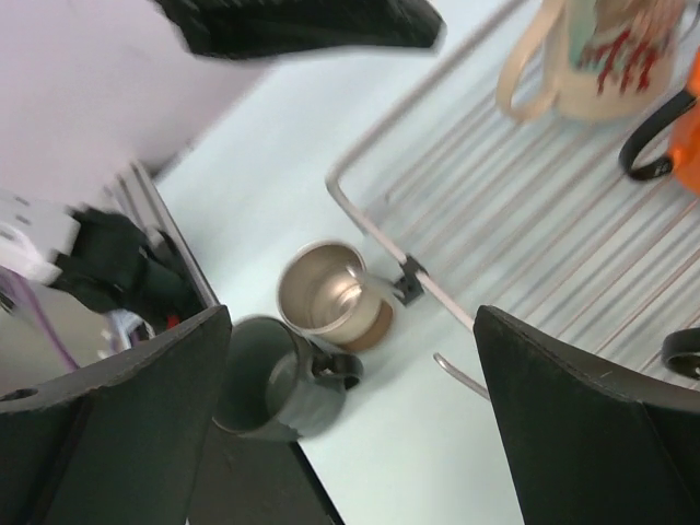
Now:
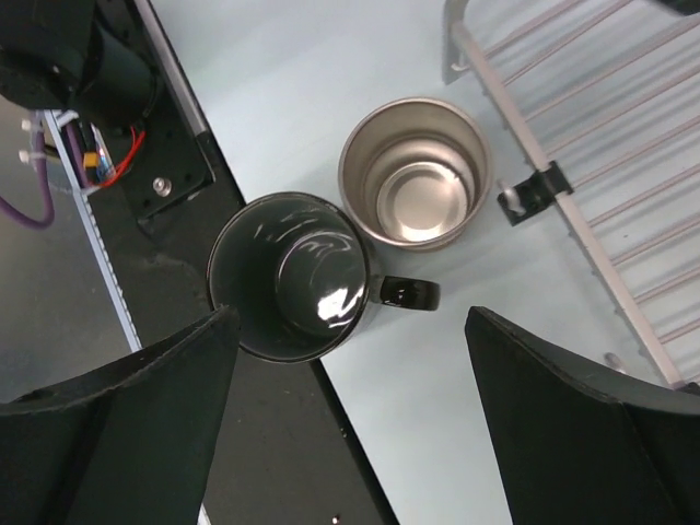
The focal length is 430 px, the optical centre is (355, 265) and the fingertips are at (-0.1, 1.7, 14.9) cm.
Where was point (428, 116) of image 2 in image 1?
[327, 257]
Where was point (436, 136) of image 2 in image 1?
[339, 268]
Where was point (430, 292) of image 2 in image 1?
[349, 360]
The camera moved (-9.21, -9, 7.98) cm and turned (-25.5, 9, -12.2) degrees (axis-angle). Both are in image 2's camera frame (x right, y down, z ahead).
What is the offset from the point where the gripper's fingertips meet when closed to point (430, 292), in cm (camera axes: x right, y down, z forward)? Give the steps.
In image 1: (349, 360)
Lens distortion: small
Corrected for the turn = (349, 360) rotated by (25.5, -9, 12.2) degrees = (280, 155)
Parallax in x = 280 - 430 = -150 px
Pixels from centre = 280 - 355 = -75 px
Depth = (focal length × move right - pixels from centre × move ahead) / parallax = (430 × (-9.21) - (-75) × 7.98) / (-150) = (-3960.3 - (-598.5)) / (-150) = -3361.8 / (-150) = 22.4 cm
Right of the camera = (x - centre x) × depth / focal length = (430 - 355) × 22.4 / 430 = 3.9 cm
Down from the camera = (y - centre y) × depth / focal length = (292 - 265) × 22.4 / 430 = 1.4 cm
From the fingertips = (right, down, depth) - fingertips = (3.9, 1.4, 22.4) - (-0.1, 1.7, 14.9) = (4.0, -0.3, 7.5) cm
Would closing now pinch that exact spot? no
